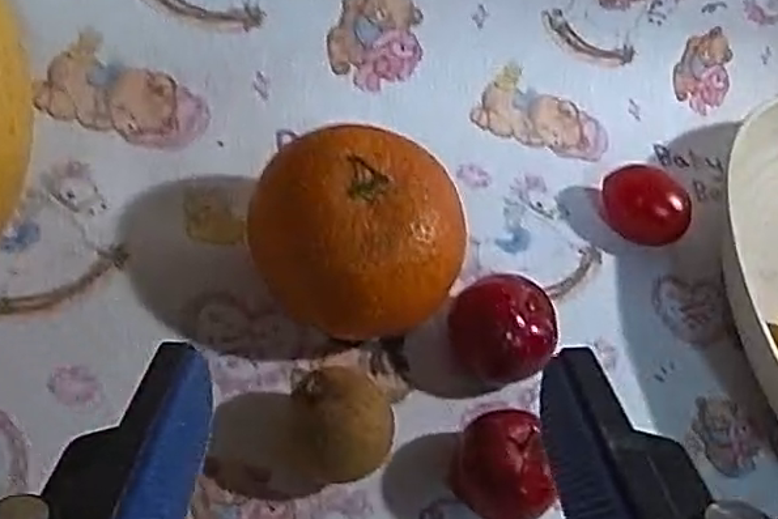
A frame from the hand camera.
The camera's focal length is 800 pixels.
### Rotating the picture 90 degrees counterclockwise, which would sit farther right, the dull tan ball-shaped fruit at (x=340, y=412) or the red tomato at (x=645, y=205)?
The dull tan ball-shaped fruit

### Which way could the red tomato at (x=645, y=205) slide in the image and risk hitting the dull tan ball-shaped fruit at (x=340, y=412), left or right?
Left

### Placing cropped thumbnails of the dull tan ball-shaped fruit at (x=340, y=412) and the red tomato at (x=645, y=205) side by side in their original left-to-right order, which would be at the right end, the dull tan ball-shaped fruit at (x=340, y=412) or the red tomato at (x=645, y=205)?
The red tomato

